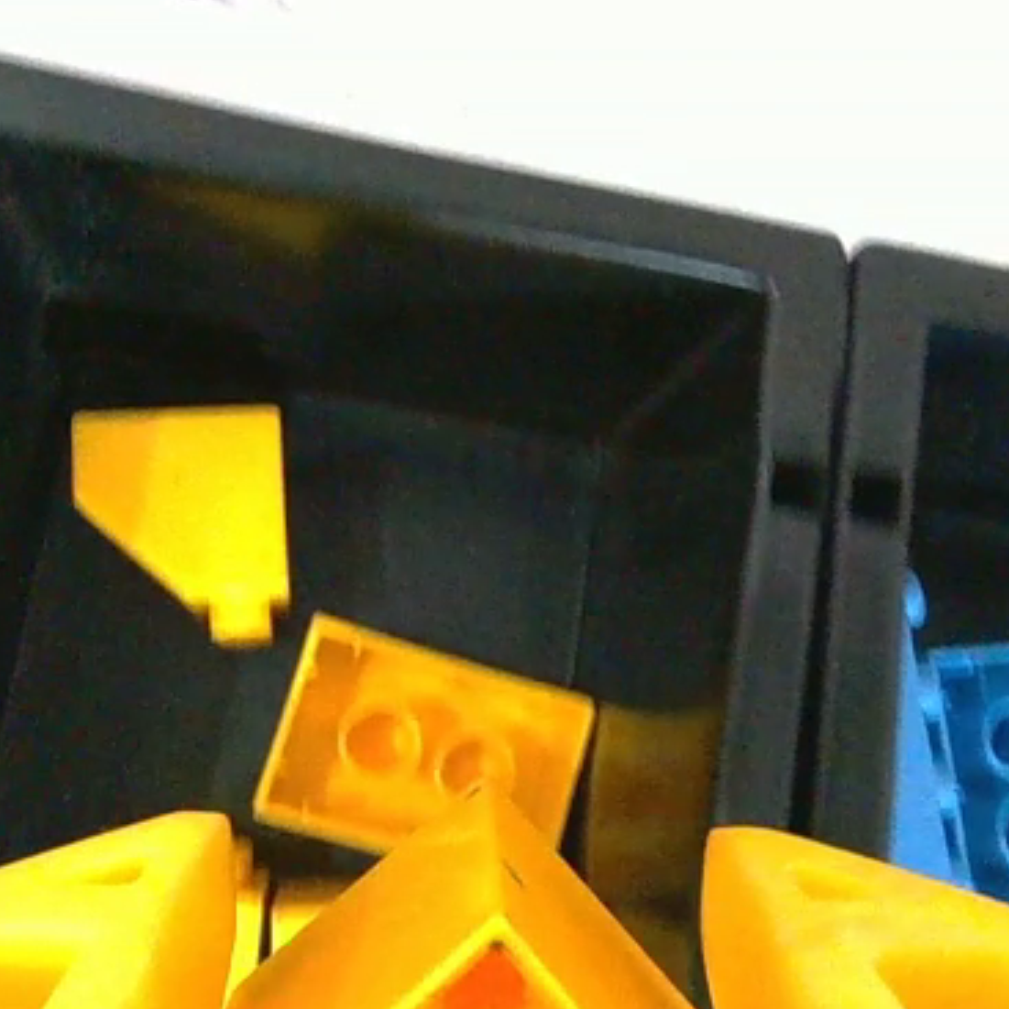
Question: in this photo, which way does the tilted yellow block at (430, 749) have to slide to end up at the yellow wedge at (180, 512): right or left?
Answer: left

Question: Given a maximum jaw aperture of 1 cm, is the yellow wedge at (180, 512) narrow enough to be grasped between the jaws? Answer yes or no.
Answer: no

Question: To drag the tilted yellow block at (430, 749) across to the yellow wedge at (180, 512), does it go up or down in the image?
Answer: up

